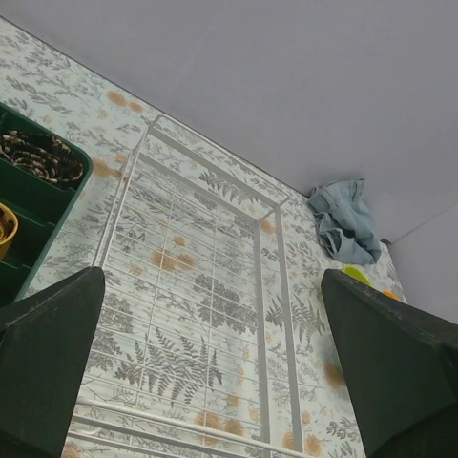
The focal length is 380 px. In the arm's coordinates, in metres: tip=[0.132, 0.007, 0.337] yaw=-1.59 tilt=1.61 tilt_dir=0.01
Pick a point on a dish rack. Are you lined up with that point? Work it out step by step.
Dish rack: pixel (177, 353)
Going straight down, the gripper lands at: (6, 441)
Offset right in the image: about 0.171 m
Offset up in the image: about 0.130 m
Image right, in the arm's axes = (cos(yaw), sin(yaw)) = (cos(-1.59), sin(-1.59)) = (-0.019, -1.000)
Image up, in the arm's axes = (-sin(yaw), cos(yaw)) = (1.000, -0.019)
Move = offset right * image right + offset up * image up = 0.171 * (-0.019, -1.000) + 0.130 * (1.000, -0.019) = (0.127, -0.173) m
Target = tip + move = (0.132, 0.007) + (0.127, -0.173) = (0.259, -0.166) m
Distance to move = sqrt(0.127^2 + (-0.173)^2) = 0.215 m
Lined up (within 0.02 m)? 0.215 >= 0.02, so no
